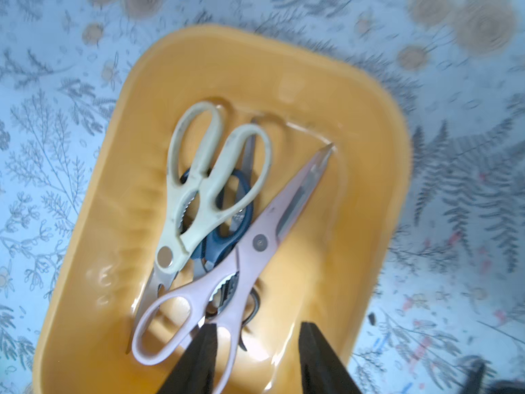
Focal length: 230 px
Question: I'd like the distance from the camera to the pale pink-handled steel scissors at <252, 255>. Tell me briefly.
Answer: Along the camera's viewing axis, the pale pink-handled steel scissors at <252, 255> is 16.7 cm out.

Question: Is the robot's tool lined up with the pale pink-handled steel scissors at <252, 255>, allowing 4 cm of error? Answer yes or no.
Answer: Yes

